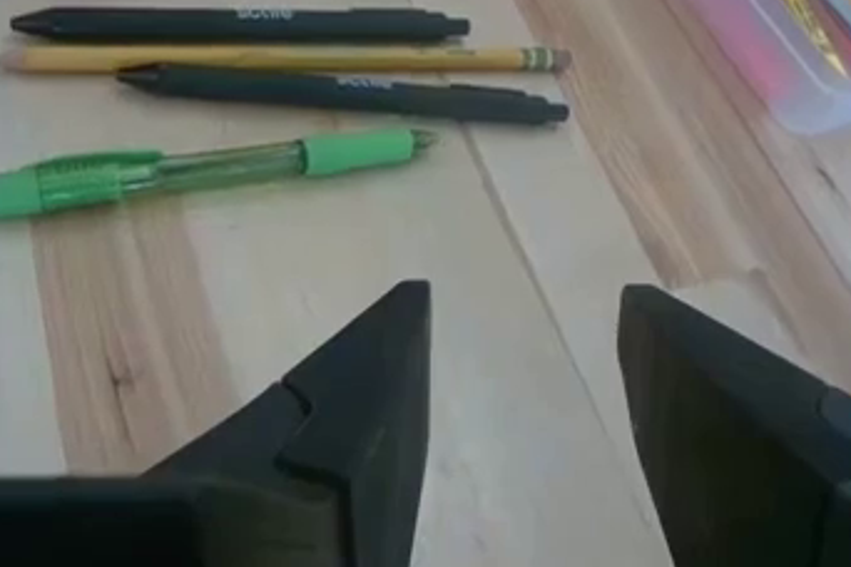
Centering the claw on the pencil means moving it seven centimetres left and zero centimetres up.
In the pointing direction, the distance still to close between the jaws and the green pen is eleven centimetres.
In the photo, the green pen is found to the left of the gripper.
